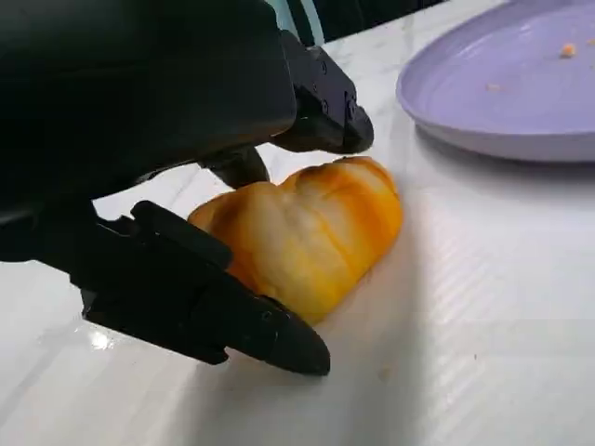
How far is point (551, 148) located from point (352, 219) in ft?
0.259

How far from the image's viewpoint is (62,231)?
0.246 ft

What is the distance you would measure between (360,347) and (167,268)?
7.2 centimetres

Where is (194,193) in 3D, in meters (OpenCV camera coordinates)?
(-0.083, -0.024, 0.284)

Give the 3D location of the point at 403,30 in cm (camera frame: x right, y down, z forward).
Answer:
(11.1, -21.4, 39.9)

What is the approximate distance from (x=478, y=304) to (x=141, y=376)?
0.138 meters

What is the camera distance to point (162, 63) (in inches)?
2.48

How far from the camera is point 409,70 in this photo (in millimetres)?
219

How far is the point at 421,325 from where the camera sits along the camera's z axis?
0.123 m

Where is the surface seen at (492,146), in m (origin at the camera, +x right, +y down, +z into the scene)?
(0.079, -0.033, 0.151)

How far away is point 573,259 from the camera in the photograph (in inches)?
4.70

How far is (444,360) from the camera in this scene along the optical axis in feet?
0.364

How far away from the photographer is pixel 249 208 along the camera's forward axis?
5.13 inches

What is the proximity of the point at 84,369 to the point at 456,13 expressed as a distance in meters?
0.434

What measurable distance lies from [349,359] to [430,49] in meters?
0.203

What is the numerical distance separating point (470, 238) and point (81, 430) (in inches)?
6.85

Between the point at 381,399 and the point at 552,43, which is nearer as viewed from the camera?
the point at 381,399

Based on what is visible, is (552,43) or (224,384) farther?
(552,43)

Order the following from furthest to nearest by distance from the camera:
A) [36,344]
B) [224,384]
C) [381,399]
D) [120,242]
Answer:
[36,344]
[224,384]
[381,399]
[120,242]

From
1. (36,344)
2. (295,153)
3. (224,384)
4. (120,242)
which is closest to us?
(120,242)

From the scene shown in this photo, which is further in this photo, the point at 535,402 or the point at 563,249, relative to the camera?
the point at 563,249

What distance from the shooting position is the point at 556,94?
18.9 centimetres

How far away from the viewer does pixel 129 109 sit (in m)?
0.060
